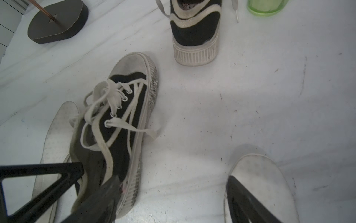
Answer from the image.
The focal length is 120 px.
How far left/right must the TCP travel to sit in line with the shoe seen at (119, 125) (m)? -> Left 0.072 meters
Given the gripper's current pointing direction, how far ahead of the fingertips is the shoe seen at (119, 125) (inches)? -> About 3.0 inches
